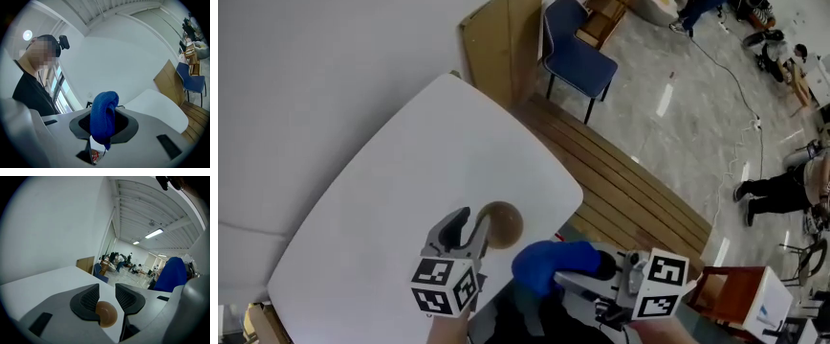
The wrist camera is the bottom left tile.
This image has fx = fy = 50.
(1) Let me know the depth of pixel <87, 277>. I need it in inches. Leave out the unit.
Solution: 16.0
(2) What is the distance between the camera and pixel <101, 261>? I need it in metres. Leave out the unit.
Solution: 2.156
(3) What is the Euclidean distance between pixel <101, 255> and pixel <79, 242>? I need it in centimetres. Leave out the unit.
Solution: 204.0
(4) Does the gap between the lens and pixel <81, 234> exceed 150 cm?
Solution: No.
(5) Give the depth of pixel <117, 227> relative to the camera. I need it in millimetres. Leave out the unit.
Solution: 2721
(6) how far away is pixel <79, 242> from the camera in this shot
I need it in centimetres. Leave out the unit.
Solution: 65.5
